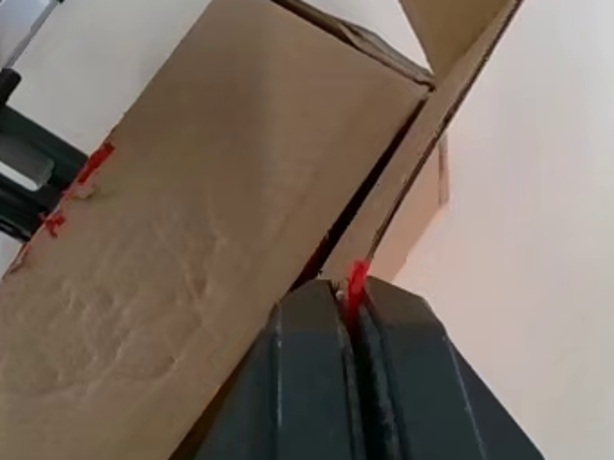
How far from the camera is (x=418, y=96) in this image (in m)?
0.157

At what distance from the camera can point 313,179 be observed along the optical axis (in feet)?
0.511

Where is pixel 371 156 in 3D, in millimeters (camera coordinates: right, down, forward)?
(14, -16, 155)

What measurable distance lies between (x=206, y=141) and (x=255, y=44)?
26 mm

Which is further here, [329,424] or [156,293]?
[156,293]

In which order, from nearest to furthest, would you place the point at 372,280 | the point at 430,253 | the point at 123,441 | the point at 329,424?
the point at 329,424 < the point at 372,280 < the point at 123,441 < the point at 430,253

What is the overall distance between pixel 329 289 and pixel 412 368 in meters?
0.020

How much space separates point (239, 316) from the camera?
151 millimetres

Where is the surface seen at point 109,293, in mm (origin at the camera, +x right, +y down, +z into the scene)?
(-44, 14, 158)

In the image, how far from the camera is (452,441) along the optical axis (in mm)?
62

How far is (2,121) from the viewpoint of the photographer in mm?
197

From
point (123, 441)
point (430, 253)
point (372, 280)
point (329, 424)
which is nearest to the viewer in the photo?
point (329, 424)

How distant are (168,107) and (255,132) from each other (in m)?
0.022

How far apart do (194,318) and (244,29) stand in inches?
2.70

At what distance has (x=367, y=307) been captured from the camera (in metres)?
0.083

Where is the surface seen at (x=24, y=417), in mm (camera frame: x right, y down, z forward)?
(-61, 41, 154)

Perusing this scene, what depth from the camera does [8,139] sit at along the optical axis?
0.651ft

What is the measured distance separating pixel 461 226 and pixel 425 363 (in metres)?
0.168

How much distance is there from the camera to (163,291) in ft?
0.510

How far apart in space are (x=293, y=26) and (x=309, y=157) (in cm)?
3.3

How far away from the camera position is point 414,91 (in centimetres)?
15.7

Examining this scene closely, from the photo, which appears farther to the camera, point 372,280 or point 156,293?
point 156,293

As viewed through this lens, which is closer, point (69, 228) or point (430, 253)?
point (69, 228)
